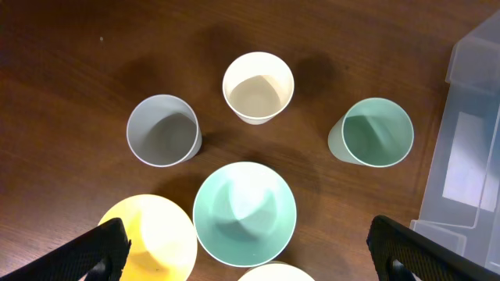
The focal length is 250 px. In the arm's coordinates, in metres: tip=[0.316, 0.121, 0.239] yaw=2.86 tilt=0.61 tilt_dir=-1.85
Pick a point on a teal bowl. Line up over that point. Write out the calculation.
Teal bowl: at (245, 209)
Spot straight below the gripper: (248, 195)
Gap right in the image: about -0.004 m
Gap up in the image: about -0.019 m
Image right, in the arm's axes = (cos(yaw), sin(yaw)) = (cos(2.86), sin(2.86)) = (-0.961, 0.278)
Image up, in the arm's axes = (-sin(yaw), cos(yaw)) = (-0.278, -0.961)
Move = gap right * image right + gap up * image up = -0.004 * (-0.961, 0.278) + (-0.019) * (-0.278, -0.961) = (0.009, 0.017) m
Target = tip + move = (0.316, 0.121) + (0.009, 0.017) = (0.325, 0.138) m
Length of the move = sqrt(0.009^2 + 0.017^2) = 0.019 m
Lined up before the move (within 0.02 m)? 0.019 < 0.02, so yes
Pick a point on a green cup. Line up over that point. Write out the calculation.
Green cup: at (370, 136)
Spot straight below the gripper: (248, 195)
Gap right in the image: about 0.164 m
Gap up in the image: about 0.080 m
Image right, in the arm's axes = (cos(yaw), sin(yaw)) = (cos(2.86), sin(2.86)) = (-0.961, 0.278)
Image up, in the arm's axes = (-sin(yaw), cos(yaw)) = (-0.278, -0.961)
Move = gap right * image right + gap up * image up = 0.164 * (-0.961, 0.278) + 0.080 * (-0.278, -0.961) = (-0.180, -0.031) m
Target = tip + move = (0.316, 0.121) + (-0.180, -0.031) = (0.136, 0.090) m
Length of the move = sqrt((-0.180)^2 + (-0.031)^2) = 0.183 m
Lined up before the move (within 0.02 m)? 0.183 >= 0.02, so no
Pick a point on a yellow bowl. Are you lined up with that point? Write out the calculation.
Yellow bowl: at (157, 222)
Spot straight below the gripper: (248, 195)
Gap right in the image: about -0.120 m
Gap up in the image: about -0.037 m
Image right, in the arm's axes = (cos(yaw), sin(yaw)) = (cos(2.86), sin(2.86)) = (-0.961, 0.278)
Image up, in the arm's axes = (-sin(yaw), cos(yaw)) = (-0.278, -0.961)
Move = gap right * image right + gap up * image up = -0.120 * (-0.961, 0.278) + (-0.037) * (-0.278, -0.961) = (0.126, 0.002) m
Target = tip + move = (0.316, 0.121) + (0.126, 0.002) = (0.442, 0.123) m
Length of the move = sqrt(0.126^2 + 0.002^2) = 0.126 m
Lined up (within 0.02 m)? 0.126 >= 0.02, so no
